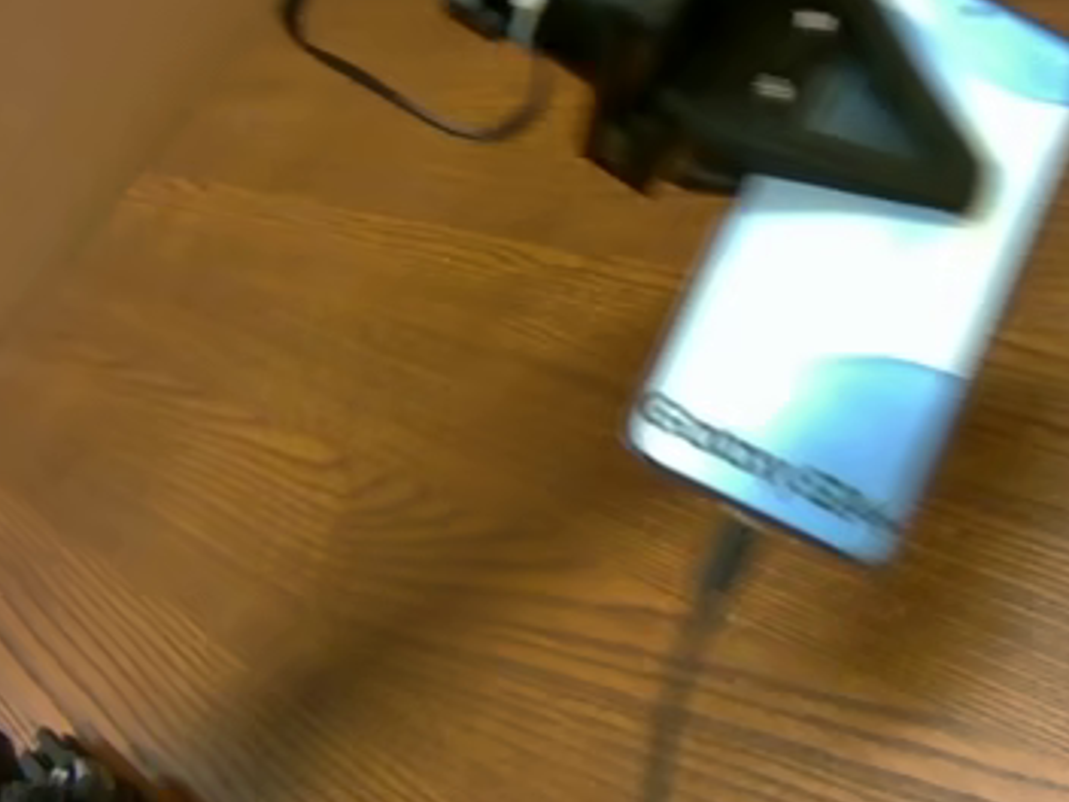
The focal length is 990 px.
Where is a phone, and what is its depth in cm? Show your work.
Location: (842, 308)
Edge pixels: (740, 194), (1001, 317)
Span in the image = √((1001 - 740)² + (317 - 194)²) = 289 px
Real span ≈ 7.7 cm
Depth = focal length · real span / span in the image = 990 · 7.7 / 289 = 26.4 cm
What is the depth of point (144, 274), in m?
0.777
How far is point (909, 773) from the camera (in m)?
0.348
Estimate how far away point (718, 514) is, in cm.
43.5
